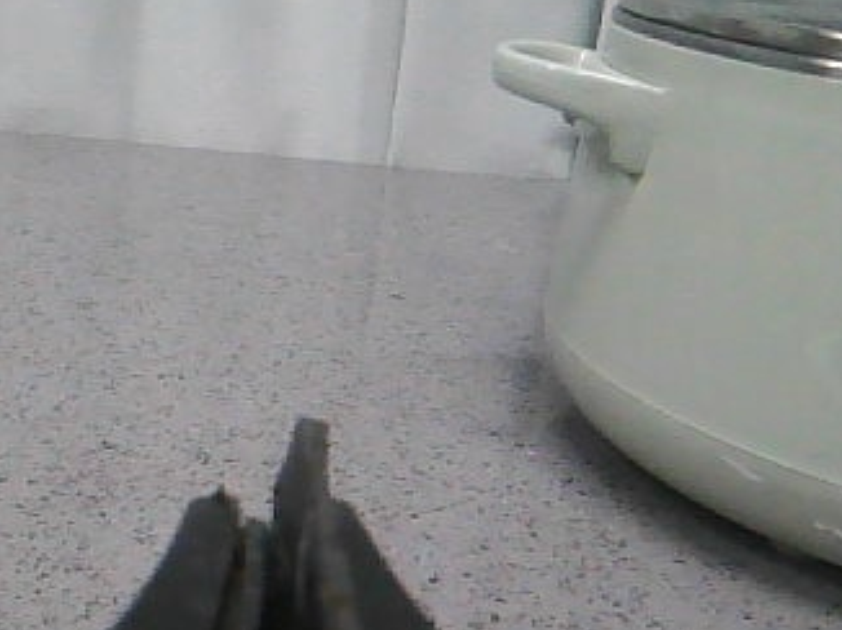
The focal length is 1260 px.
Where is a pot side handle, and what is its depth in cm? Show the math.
Position in the image: (566, 76)
Edges: (496, 48), (654, 136)
Apparent size = √((654 − 496)² + (136 − 48)²) = 181 px
Actual size ≈ 5.3 cm
Depth = focal length × actual size ÷ apparent size = 1260 × 5.3 ÷ 181 = 36.9 cm
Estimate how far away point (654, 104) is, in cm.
34.2
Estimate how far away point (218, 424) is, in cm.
39.8
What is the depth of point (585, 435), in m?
0.415
